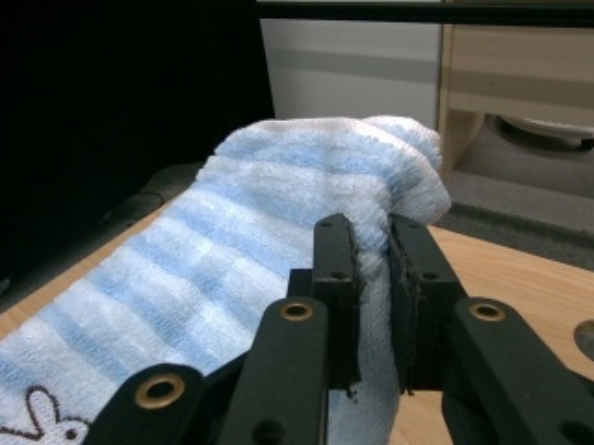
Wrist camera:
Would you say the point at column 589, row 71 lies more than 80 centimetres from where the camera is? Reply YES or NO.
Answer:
YES.
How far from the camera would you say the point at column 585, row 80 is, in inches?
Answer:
About 41.4 inches.
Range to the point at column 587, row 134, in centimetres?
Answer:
About 149.4 centimetres.
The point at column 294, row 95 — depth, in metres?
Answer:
About 1.624 metres.
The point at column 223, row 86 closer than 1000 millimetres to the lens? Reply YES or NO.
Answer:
NO.
